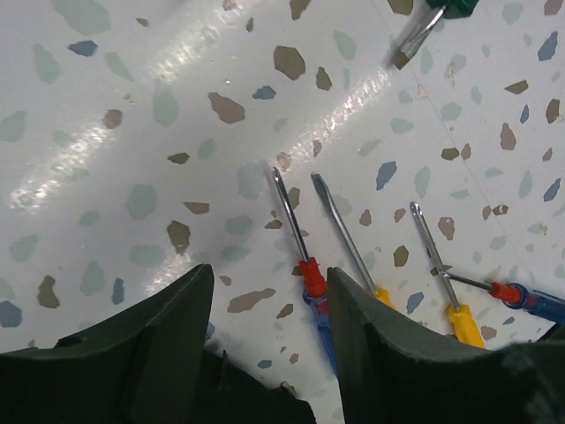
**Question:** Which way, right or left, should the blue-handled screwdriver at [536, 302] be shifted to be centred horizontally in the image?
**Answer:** left

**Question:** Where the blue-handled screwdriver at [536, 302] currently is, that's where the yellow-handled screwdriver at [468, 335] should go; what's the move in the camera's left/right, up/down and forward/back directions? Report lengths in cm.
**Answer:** 5.7 cm right / 2.3 cm up / 0.7 cm forward

